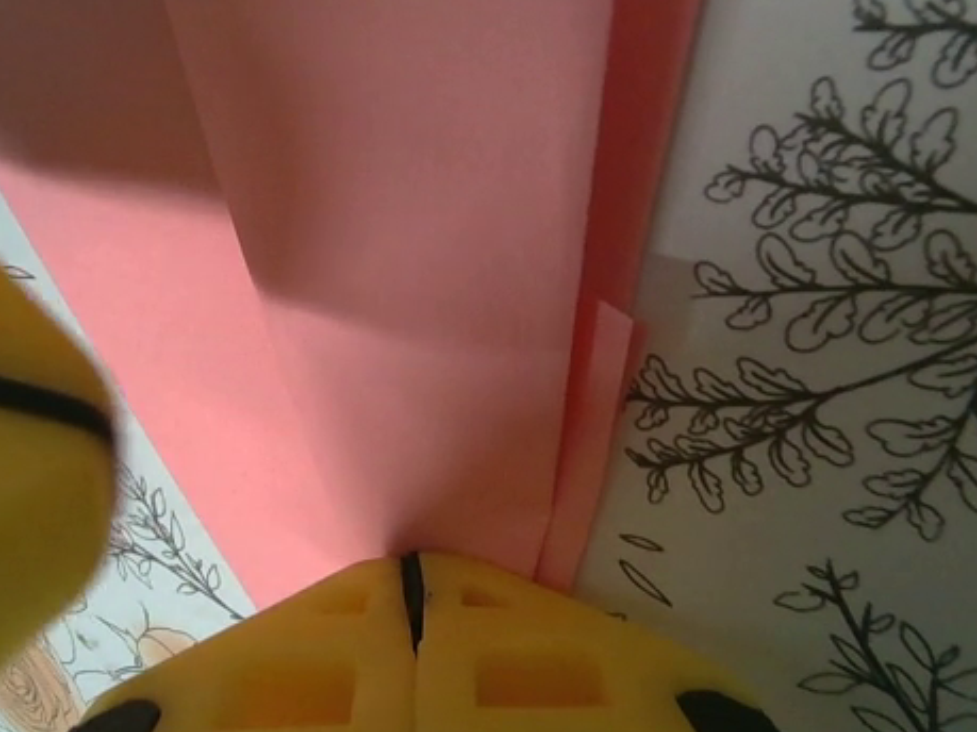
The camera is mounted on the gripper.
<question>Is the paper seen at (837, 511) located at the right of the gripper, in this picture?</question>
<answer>Yep.</answer>
